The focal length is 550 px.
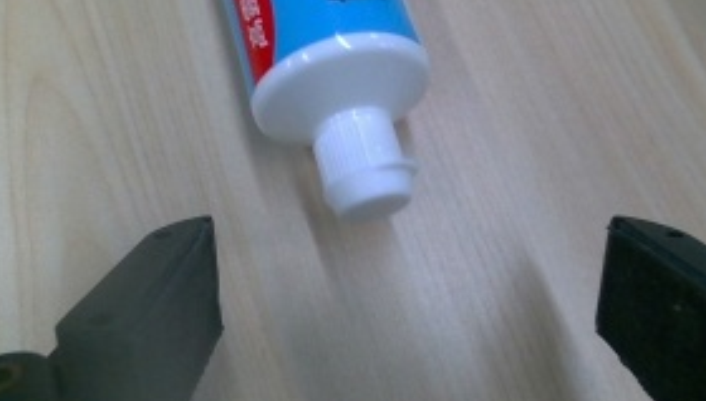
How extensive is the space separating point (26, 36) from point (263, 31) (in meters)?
0.08

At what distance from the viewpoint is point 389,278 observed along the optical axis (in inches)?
4.91

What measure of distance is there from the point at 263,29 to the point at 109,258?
2.50 inches

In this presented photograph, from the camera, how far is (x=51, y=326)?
12.1cm

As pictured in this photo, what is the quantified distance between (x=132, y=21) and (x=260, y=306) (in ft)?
0.27

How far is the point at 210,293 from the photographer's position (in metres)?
0.09

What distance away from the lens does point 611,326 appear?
0.09 meters

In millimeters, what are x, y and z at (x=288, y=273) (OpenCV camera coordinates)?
(-15, 17, 125)

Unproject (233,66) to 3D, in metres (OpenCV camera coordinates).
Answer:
(-0.030, -0.033, 0.139)

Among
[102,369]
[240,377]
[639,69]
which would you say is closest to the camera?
[102,369]

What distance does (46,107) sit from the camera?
5.33 inches

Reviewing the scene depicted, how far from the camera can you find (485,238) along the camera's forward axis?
0.13 metres

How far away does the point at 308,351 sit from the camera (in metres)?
0.12

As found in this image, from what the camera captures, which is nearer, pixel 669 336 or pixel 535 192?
pixel 669 336

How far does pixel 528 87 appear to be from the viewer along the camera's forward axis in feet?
0.45

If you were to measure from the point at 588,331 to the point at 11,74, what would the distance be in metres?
0.15

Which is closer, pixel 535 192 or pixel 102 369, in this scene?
pixel 102 369

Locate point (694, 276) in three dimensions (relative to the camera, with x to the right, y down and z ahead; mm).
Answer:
(46, 10, 73)

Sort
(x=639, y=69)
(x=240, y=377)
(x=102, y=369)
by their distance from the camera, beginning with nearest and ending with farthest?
(x=102, y=369)
(x=240, y=377)
(x=639, y=69)

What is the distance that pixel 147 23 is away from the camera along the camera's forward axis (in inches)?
5.59

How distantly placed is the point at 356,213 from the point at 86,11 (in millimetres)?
94

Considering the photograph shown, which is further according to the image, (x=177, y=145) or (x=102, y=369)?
(x=177, y=145)
